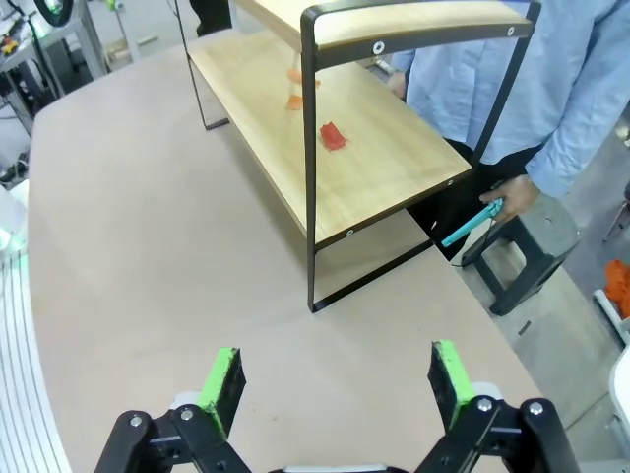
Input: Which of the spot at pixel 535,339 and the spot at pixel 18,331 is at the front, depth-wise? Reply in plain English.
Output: Between the spot at pixel 535,339 and the spot at pixel 18,331, the one more in the foreground is the spot at pixel 18,331.
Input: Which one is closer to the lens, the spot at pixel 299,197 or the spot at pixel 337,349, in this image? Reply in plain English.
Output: In the depth comparison of the spot at pixel 299,197 and the spot at pixel 337,349, the closer one is the spot at pixel 299,197.
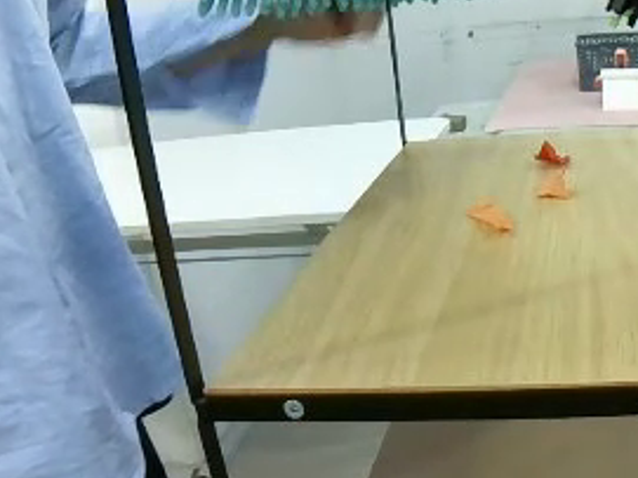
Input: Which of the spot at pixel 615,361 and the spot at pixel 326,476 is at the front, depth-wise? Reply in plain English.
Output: Between the spot at pixel 615,361 and the spot at pixel 326,476, the one more in the foreground is the spot at pixel 615,361.
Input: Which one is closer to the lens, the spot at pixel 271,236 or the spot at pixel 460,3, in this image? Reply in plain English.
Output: In the depth comparison of the spot at pixel 271,236 and the spot at pixel 460,3, the closer one is the spot at pixel 271,236.
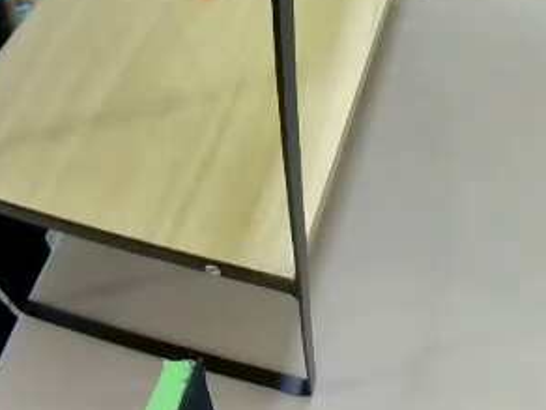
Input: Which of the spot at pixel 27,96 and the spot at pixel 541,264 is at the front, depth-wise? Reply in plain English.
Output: Between the spot at pixel 27,96 and the spot at pixel 541,264, the one more in the foreground is the spot at pixel 27,96.
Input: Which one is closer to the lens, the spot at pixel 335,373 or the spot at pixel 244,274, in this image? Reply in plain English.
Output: In the depth comparison of the spot at pixel 335,373 and the spot at pixel 244,274, the closer one is the spot at pixel 244,274.
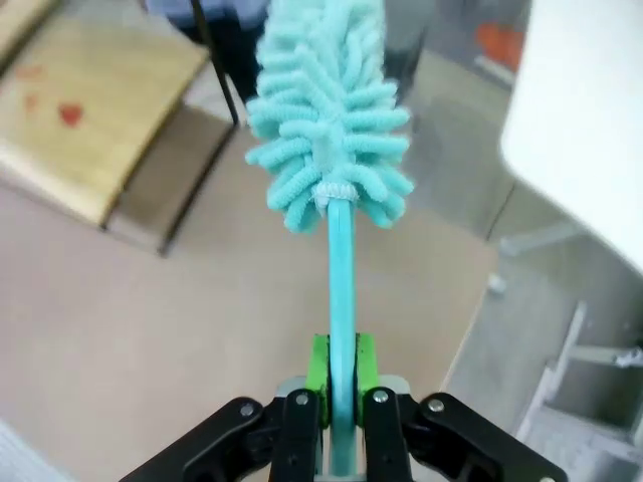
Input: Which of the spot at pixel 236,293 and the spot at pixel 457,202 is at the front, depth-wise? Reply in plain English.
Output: Between the spot at pixel 236,293 and the spot at pixel 457,202, the one more in the foreground is the spot at pixel 236,293.
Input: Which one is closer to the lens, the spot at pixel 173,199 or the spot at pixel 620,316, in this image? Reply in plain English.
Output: In the depth comparison of the spot at pixel 173,199 and the spot at pixel 620,316, the closer one is the spot at pixel 173,199.
